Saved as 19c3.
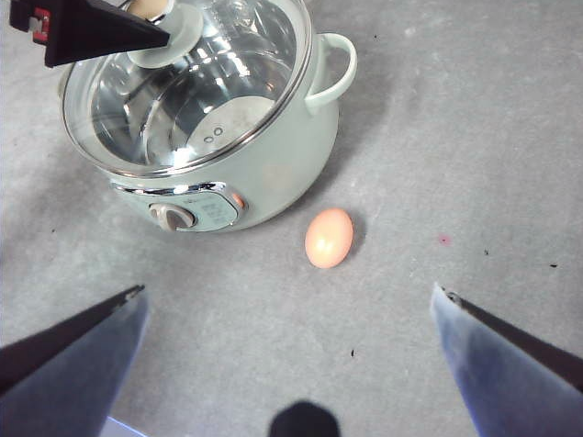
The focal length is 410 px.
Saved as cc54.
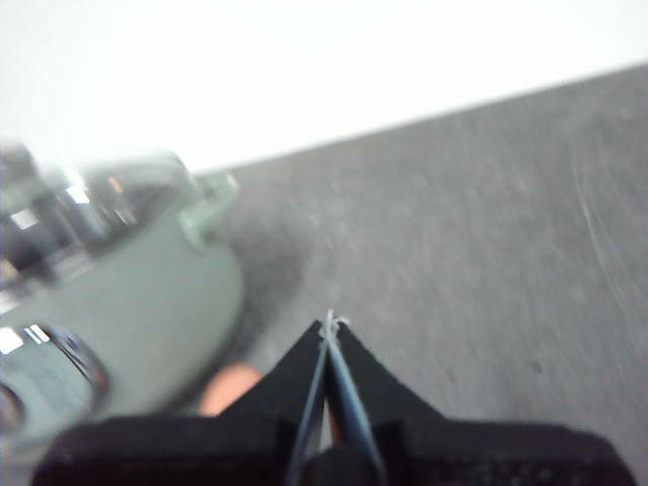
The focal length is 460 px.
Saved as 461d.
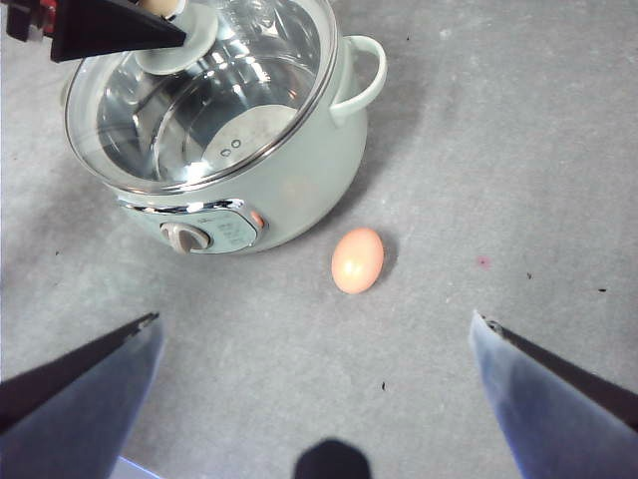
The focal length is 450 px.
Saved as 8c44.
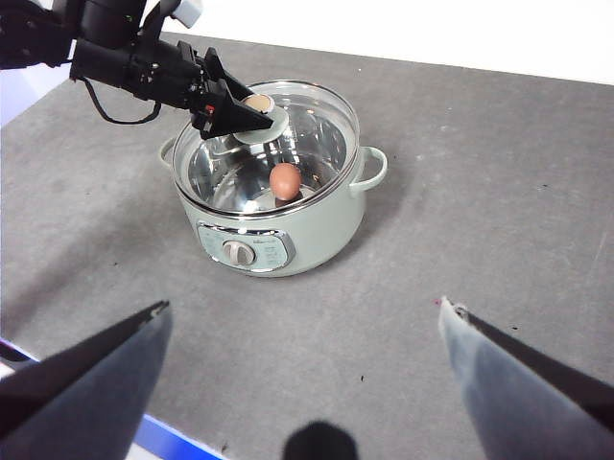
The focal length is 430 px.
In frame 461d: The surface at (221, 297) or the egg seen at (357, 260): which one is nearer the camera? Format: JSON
{"result": "egg seen at (357, 260)"}
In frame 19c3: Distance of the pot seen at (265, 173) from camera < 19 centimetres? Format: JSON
{"result": false}
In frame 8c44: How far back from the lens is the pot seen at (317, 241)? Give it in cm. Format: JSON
{"result_cm": 52.2}
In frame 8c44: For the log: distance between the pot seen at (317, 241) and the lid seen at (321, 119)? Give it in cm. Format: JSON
{"result_cm": 17.5}
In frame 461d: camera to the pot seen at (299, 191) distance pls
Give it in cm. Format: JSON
{"result_cm": 36.1}
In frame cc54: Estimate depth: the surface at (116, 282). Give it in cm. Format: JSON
{"result_cm": 28.8}
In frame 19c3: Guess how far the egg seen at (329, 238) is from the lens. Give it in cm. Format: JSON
{"result_cm": 37.2}
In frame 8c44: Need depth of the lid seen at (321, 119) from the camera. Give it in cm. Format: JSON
{"result_cm": 58.5}
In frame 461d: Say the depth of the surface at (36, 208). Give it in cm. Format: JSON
{"result_cm": 54.3}
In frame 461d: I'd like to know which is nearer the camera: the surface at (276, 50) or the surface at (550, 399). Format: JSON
{"result": "surface at (550, 399)"}
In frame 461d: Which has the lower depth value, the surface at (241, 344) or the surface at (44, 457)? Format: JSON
{"result": "surface at (44, 457)"}
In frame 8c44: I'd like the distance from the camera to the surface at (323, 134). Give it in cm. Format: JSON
{"result_cm": 59.3}
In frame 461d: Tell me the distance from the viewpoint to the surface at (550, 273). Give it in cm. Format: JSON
{"result_cm": 36.3}
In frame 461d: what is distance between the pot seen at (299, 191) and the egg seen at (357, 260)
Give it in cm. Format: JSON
{"result_cm": 7.4}
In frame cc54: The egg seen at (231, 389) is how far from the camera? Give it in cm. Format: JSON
{"result_cm": 29.1}
